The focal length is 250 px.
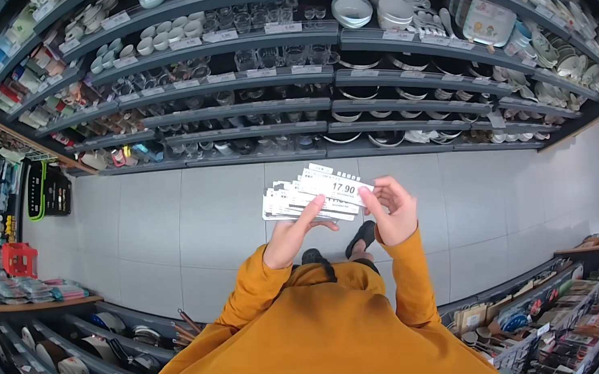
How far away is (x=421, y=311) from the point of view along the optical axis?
1.133 ft

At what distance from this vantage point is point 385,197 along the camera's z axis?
0.357 meters

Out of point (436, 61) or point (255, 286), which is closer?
point (255, 286)

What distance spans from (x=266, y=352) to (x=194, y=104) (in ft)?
3.380

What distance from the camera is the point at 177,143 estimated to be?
1.278 meters

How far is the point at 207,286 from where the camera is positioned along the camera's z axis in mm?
1473

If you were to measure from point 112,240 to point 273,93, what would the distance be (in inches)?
69.21

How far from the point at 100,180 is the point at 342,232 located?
1977 millimetres

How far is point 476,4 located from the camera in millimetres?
476

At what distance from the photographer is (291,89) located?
3.114 ft

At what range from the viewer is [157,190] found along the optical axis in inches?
63.94

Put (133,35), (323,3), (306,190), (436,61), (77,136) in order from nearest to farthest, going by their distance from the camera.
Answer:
(306,190) < (133,35) < (323,3) < (436,61) < (77,136)

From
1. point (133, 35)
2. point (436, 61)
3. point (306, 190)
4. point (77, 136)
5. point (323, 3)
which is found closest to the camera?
point (306, 190)

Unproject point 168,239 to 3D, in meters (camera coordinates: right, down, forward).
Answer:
(-0.927, 0.388, 1.573)

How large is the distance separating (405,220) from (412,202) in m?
0.027

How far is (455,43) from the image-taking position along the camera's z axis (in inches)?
23.16

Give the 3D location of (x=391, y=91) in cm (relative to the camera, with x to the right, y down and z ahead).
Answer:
(39.2, -40.0, 94.7)

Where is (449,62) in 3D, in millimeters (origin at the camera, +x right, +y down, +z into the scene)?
(690, -559, 876)

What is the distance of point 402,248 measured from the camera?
1.052 feet

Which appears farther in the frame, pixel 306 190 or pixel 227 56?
pixel 227 56

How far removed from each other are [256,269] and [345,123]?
3.345ft

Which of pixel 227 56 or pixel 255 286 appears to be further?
pixel 227 56

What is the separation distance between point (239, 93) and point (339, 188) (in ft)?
2.593
